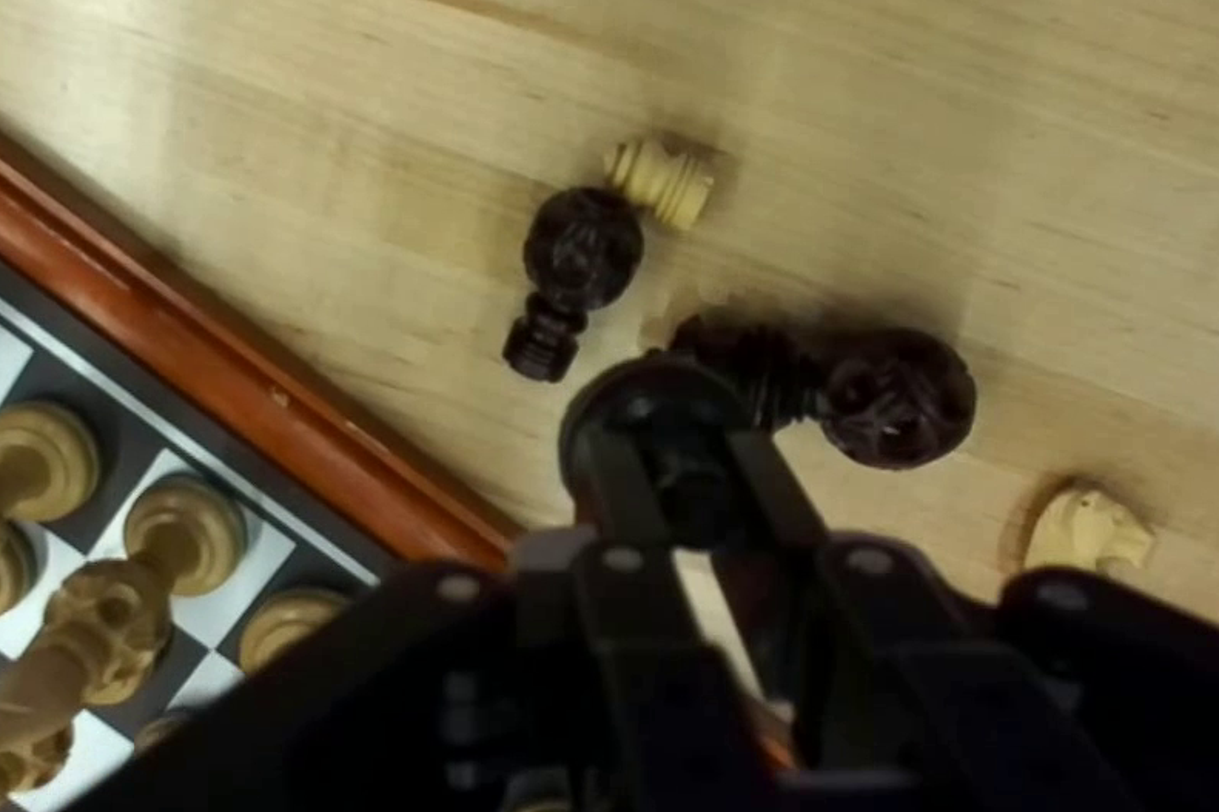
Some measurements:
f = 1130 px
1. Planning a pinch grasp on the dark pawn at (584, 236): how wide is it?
2.0 cm.
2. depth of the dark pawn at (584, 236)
24.4 cm.
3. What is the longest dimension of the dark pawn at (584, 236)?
4.8 cm.
